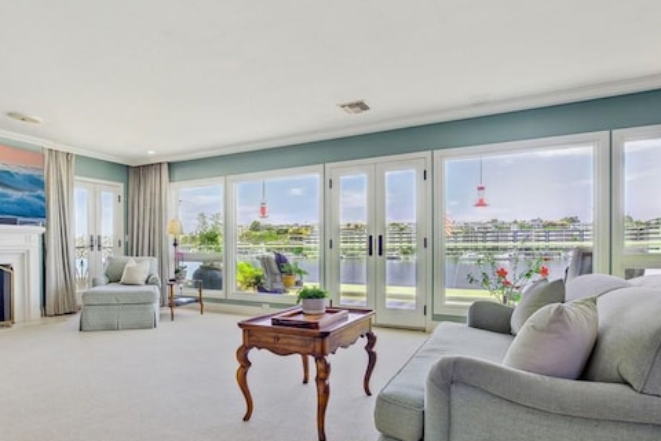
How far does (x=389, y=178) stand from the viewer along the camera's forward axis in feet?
17.1

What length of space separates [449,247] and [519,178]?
102 cm

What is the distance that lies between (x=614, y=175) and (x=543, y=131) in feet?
2.51

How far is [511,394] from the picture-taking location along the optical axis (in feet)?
4.51

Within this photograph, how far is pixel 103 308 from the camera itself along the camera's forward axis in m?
4.75

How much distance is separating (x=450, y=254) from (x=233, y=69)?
3.03 meters

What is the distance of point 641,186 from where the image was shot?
13.5ft

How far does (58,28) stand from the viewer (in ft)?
8.80

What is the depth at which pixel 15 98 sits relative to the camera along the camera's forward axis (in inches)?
154

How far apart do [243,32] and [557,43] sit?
2.22m

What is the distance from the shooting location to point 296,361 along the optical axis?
357 centimetres

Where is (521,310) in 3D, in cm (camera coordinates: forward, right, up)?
(245, 107, -51)

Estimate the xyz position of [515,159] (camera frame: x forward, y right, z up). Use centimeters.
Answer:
(467, 196, 64)

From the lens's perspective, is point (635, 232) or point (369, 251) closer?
point (635, 232)

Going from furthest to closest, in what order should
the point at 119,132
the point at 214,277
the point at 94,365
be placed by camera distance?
the point at 214,277 → the point at 119,132 → the point at 94,365

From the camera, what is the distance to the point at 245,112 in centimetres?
457

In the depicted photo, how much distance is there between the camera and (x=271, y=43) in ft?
9.93

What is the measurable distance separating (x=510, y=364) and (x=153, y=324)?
4448 millimetres

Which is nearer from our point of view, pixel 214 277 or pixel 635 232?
pixel 635 232

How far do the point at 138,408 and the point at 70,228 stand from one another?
14.1 feet

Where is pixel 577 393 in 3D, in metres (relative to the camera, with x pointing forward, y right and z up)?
(1.32, 0.75, -0.53)

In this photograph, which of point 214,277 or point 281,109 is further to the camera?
point 214,277

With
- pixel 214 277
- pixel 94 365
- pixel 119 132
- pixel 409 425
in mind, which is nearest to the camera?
pixel 409 425
